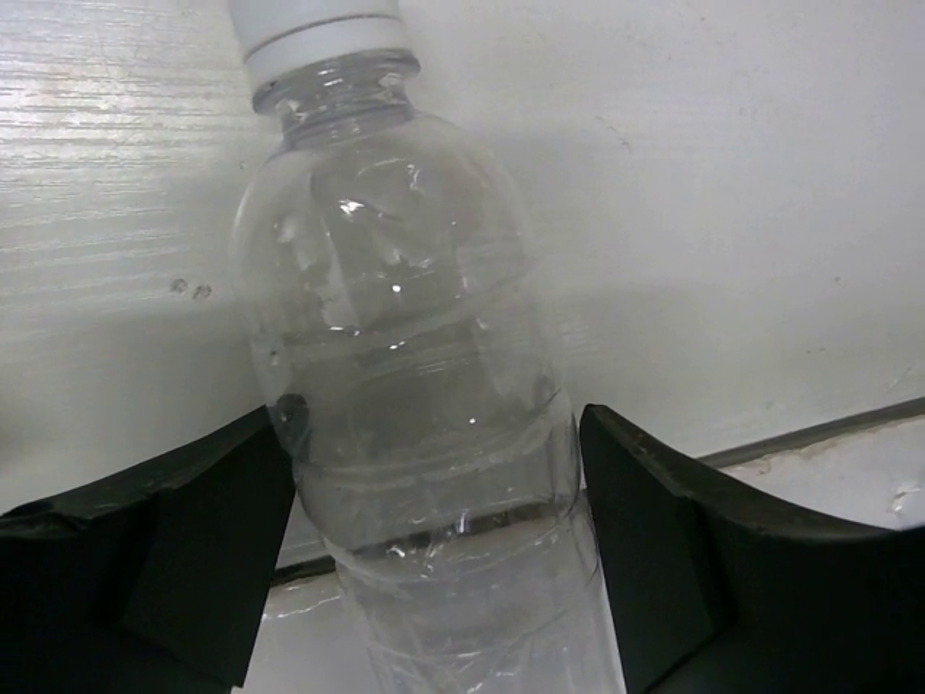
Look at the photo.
### Which is safer from a crop that removes the bottom part of the photo, the bottle near (x=419, y=404) or the small white cap near (x=284, y=35)?
the small white cap

### Starting at the middle of the photo, does the path to the small white cap near (x=284, y=35) head towards or away from the left border?
towards

### If the picture were mirrored top-to-bottom, would the small white cap near (x=284, y=35) then sit nearer the bottom edge than the bottle near (x=419, y=404)?
yes

